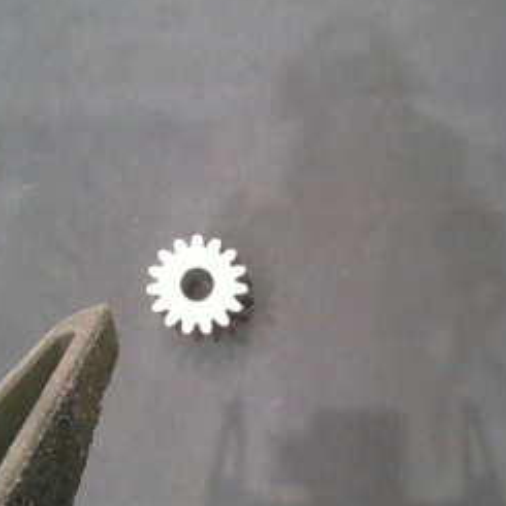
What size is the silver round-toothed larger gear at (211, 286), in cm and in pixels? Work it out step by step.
True size ≈ 3.9 cm
Edges: (156, 281), (249, 291)
Size in the image = √((249 − 156)² + (291 − 281)²) = 94 px
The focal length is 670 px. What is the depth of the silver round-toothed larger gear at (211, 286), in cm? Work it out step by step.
Depth = focal length × true size / size in the image = 670 × 3.9 / 94 = 27.8 cm
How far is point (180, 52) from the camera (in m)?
0.32
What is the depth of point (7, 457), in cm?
8.9
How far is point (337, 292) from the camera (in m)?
0.31
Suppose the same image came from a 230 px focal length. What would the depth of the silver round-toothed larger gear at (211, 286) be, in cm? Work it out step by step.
Depth = focal length × true size / size in the image = 230 × 3.9 / 94 = 9.5 cm
